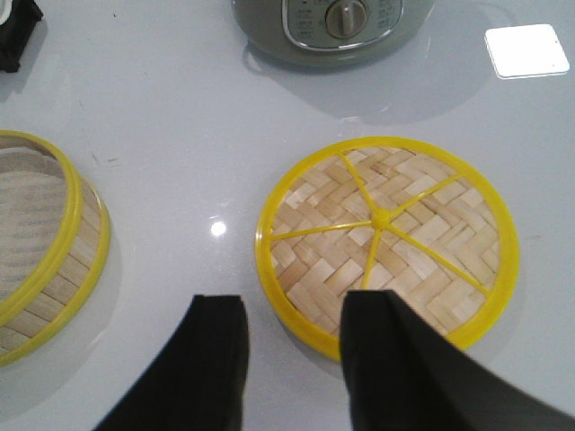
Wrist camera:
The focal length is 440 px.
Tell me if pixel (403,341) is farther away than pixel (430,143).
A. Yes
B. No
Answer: B. No
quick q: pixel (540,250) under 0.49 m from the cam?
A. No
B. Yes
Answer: B. Yes
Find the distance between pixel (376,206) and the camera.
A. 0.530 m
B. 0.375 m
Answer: B. 0.375 m
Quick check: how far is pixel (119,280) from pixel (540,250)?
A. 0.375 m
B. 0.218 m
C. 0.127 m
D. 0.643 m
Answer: A. 0.375 m
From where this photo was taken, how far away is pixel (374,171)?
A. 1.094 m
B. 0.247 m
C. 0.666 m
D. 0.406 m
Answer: D. 0.406 m
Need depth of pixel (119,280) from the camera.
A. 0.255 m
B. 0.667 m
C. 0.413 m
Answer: C. 0.413 m
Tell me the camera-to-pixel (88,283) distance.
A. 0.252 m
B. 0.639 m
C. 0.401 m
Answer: C. 0.401 m
